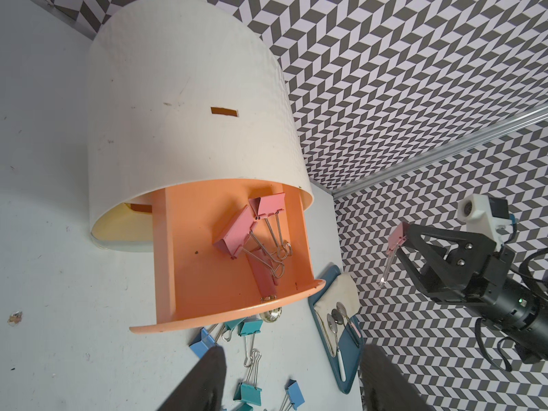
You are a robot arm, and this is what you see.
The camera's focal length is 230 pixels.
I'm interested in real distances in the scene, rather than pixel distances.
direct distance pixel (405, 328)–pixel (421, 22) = 78 cm.
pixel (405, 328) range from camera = 74 cm.
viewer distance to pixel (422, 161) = 80 cm.
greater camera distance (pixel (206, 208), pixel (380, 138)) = Pixel (380, 138).
